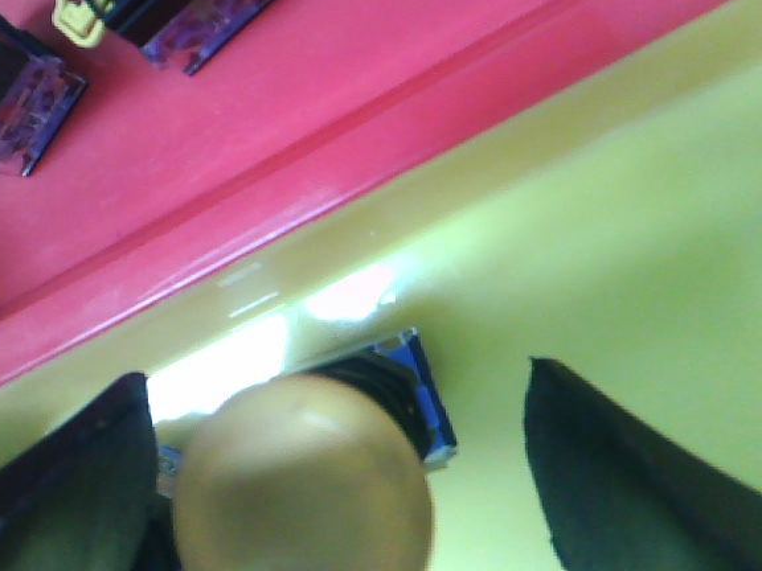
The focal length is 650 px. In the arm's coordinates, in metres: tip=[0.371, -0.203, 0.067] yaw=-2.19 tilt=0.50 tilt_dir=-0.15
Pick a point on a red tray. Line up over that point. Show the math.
Red tray: at (396, 48)
Spot straight below the gripper: (346, 415)
Gap right in the picture ≈ 0.006 m
Gap up in the picture ≈ 0.085 m
Picture right, in the arm's axes = (cos(yaw), sin(yaw)) = (cos(-2.19), sin(-2.19)) = (-0.580, -0.814)
Picture up, in the arm's axes = (-sin(yaw), cos(yaw)) = (0.814, -0.580)
Move = gap right × picture right + gap up × picture up = 0.006 × (-0.580, -0.814) + 0.085 × (0.814, -0.580) = (0.066, -0.054) m
Target = tip + move = (0.371, -0.203) + (0.066, -0.054) = (0.437, -0.257) m
Length of the move = √(0.066² + (-0.054)²) = 0.085 m
Lined up before the move (within 0.02 m)? 0.085 ≥ 0.02, so no
